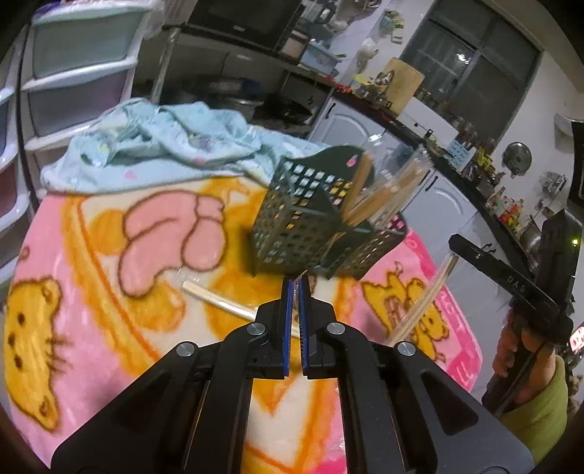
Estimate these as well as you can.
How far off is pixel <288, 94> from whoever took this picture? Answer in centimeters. 140.2 centimeters.
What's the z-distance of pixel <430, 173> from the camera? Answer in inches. Roughly 47.0 inches.
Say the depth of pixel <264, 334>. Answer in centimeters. Somewhere near 7.5 centimeters.
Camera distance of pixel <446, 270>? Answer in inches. 7.8 inches.
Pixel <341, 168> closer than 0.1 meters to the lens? nope
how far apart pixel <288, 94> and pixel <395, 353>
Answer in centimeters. 169.2 centimeters
